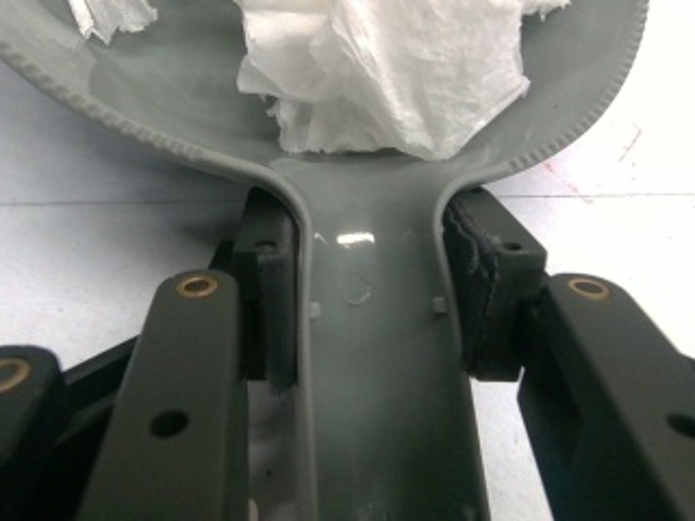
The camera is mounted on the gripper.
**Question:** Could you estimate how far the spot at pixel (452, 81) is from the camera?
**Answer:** Approximately 3.9 inches.

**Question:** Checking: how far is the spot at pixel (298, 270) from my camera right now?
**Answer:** Looks like 3.3 inches.

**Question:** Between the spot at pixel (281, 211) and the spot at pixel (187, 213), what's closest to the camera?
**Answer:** The spot at pixel (281, 211) is closest.

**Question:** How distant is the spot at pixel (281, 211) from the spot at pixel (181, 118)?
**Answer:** About 1.3 inches.

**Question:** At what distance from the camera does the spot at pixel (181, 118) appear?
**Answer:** The depth is 3.9 inches.

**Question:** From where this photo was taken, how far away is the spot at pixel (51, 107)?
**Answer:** Looks like 4.2 inches.

